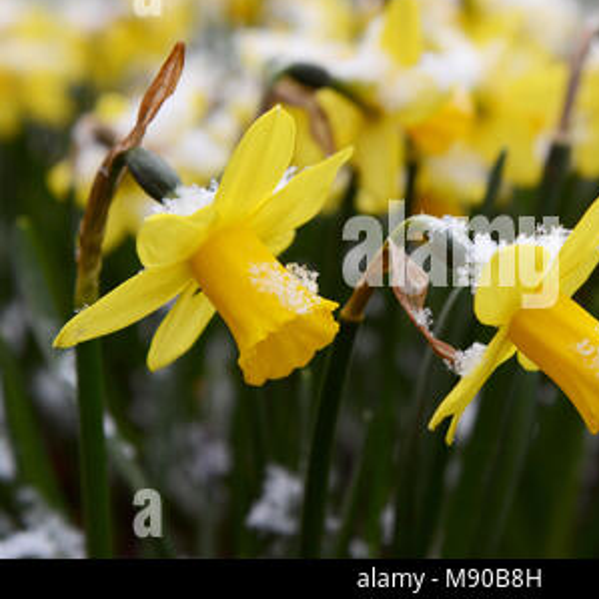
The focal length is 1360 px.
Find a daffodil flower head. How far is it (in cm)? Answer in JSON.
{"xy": [229, 261], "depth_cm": 27.9}
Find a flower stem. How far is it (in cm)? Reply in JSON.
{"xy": [325, 439], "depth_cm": 30.8}
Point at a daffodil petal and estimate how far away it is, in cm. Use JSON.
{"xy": [125, 303], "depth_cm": 27.7}
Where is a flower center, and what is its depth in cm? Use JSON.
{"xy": [261, 305], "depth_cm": 27.4}
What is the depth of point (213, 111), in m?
0.530
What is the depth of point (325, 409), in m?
0.304
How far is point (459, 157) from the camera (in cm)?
46.4
